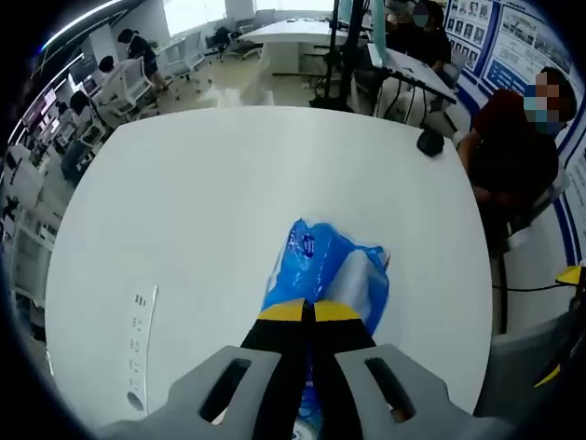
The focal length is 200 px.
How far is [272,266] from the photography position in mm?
253

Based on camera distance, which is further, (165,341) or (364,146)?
(364,146)

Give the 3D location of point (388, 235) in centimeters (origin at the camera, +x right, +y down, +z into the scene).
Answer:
(14.0, 2.3, 26.6)

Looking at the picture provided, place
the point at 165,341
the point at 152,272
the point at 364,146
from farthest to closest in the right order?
the point at 364,146, the point at 152,272, the point at 165,341

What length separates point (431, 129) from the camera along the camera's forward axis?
33.5cm

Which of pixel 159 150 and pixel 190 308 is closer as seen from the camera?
pixel 190 308

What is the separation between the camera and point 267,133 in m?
0.372

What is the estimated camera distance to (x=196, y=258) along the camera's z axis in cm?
25.8

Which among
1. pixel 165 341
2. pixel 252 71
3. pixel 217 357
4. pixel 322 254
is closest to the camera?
pixel 217 357

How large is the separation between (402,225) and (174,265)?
353mm

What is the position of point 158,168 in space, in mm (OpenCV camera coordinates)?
(-294, -109, 348)

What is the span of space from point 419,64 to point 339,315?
2.691ft

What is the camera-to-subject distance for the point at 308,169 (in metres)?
0.325

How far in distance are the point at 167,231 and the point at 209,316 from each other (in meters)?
0.155

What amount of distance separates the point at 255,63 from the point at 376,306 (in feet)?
11.682

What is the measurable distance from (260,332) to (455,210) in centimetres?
38.4

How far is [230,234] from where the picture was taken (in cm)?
27.5

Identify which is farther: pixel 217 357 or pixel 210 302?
pixel 210 302

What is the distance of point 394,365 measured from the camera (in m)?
0.044

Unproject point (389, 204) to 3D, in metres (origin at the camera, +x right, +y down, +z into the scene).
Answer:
(0.155, -0.024, 0.289)

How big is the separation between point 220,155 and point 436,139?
46.5 centimetres

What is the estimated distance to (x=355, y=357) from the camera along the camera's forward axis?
0.053m

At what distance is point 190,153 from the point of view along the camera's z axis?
36.0 centimetres
